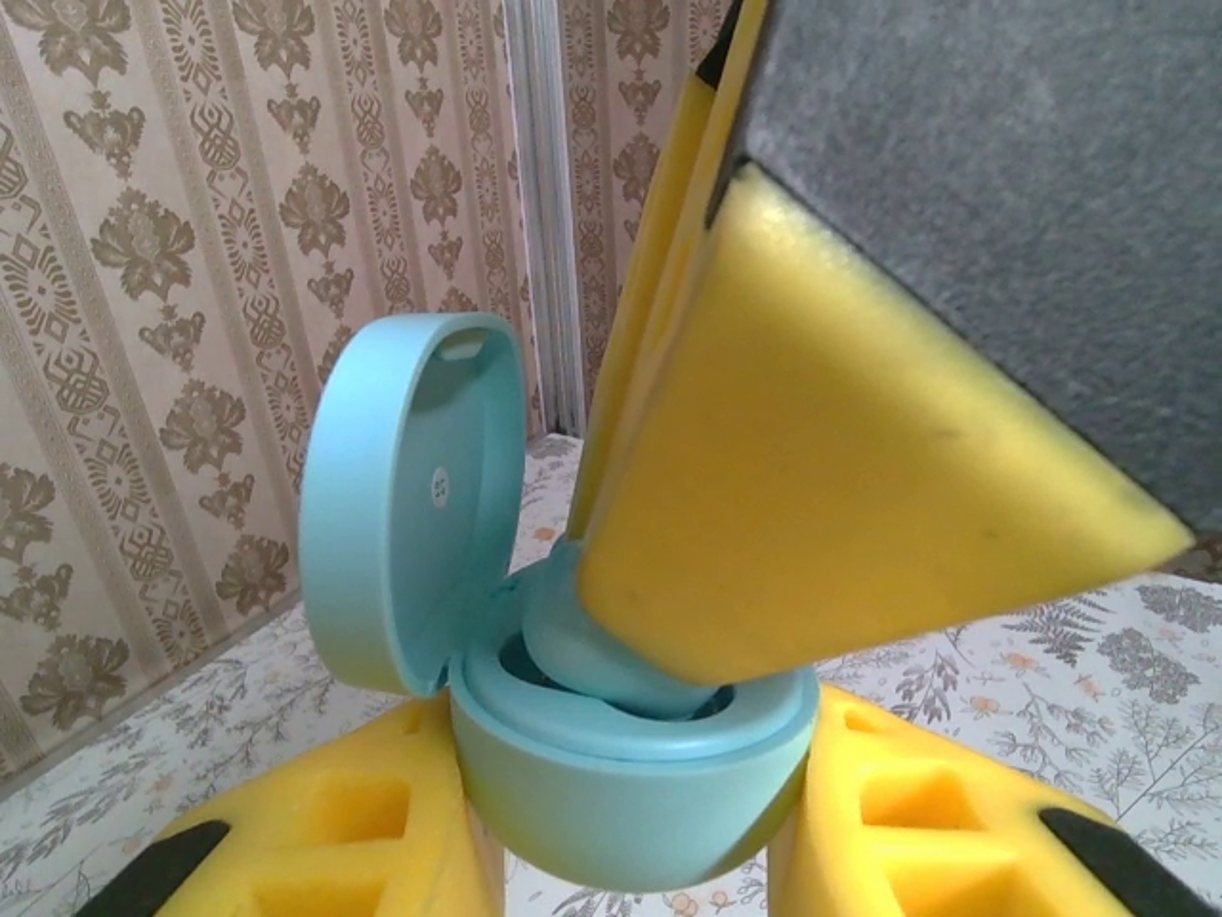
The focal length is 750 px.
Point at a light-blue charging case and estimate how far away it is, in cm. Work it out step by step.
Position in the image: (621, 801)
Opposite edges: (325, 389), (737, 862)
Span in the image = sqrt((737 - 325)**2 + (862 - 389)**2) = 627 px
True span ~ 5.9 cm
Distance = focal length * true span / span in the image = 750 * 5.9 / 627 = 7.1 cm
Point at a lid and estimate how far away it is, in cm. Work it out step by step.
Position in the image: (417, 440)
Opposite edges: (385, 689), (434, 316)
Span in the image = sqrt((434 - 385)**2 + (689 - 316)**2) = 376 px
True span ~ 3.6 cm
Distance = focal length * true span / span in the image = 750 * 3.6 / 376 = 7.2 cm
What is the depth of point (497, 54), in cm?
73.9
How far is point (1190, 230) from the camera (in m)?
0.041
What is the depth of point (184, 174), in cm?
51.4
